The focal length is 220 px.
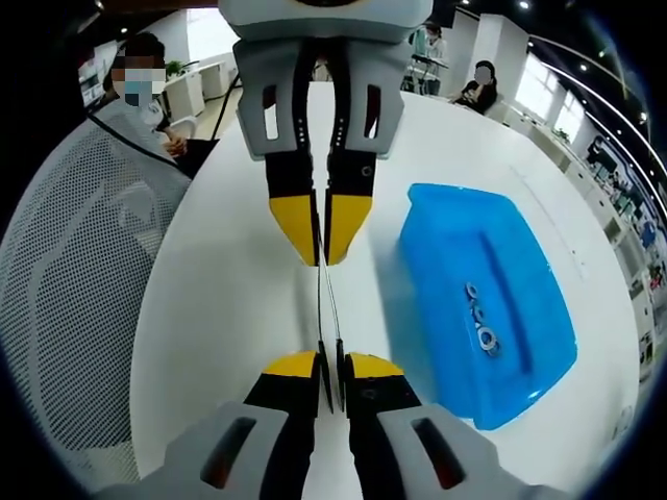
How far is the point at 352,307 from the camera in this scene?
0.150m

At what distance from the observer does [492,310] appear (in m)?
0.150

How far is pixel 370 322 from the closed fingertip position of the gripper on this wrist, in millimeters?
32

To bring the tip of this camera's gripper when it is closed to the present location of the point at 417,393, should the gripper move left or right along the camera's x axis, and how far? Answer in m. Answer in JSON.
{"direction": "right", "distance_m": 0.049}

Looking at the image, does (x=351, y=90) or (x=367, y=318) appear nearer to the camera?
(x=351, y=90)

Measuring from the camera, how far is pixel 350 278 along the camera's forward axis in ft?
0.537

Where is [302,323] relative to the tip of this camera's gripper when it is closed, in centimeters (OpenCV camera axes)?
(-2.6, -1.6, 1.6)

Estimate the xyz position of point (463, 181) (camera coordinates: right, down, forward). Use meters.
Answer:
(0.181, -0.103, 0.263)

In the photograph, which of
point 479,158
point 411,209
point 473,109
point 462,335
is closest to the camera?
point 462,335

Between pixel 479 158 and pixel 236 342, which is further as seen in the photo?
pixel 479 158

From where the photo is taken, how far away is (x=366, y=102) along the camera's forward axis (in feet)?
0.273

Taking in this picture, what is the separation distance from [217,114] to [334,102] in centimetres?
292.3

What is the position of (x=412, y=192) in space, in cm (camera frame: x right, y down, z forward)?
(5.5, -4.5, 14.9)

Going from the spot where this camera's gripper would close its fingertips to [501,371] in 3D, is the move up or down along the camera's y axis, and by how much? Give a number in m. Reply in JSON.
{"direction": "down", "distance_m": 0.031}

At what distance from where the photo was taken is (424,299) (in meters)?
0.143

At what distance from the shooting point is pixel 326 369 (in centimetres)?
11.9

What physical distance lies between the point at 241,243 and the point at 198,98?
363.4cm

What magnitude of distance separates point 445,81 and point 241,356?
4.517 metres

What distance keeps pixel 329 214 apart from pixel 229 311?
9.9cm

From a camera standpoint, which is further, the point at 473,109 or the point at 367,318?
the point at 473,109

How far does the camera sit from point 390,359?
0.130 m

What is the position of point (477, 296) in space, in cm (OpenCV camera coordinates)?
(12.0, 3.5, 15.5)

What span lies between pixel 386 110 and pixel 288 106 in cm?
4.5

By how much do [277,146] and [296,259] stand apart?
0.096 m

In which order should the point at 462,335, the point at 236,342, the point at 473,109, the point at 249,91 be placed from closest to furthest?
the point at 249,91 < the point at 462,335 < the point at 236,342 < the point at 473,109

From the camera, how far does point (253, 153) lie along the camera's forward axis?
0.301 ft

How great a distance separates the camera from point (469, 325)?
94 mm
